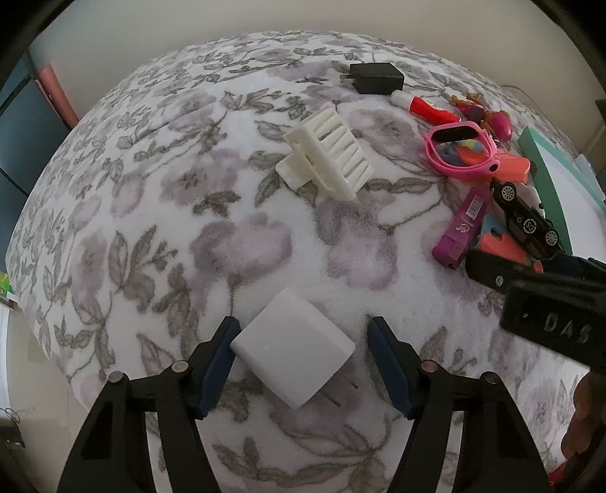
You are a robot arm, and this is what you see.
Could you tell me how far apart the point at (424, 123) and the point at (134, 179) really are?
29.2 cm.
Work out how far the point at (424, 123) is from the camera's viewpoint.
18.2 cm.
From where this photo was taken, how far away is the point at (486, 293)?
12.1 cm.
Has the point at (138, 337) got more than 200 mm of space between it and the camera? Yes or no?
No.
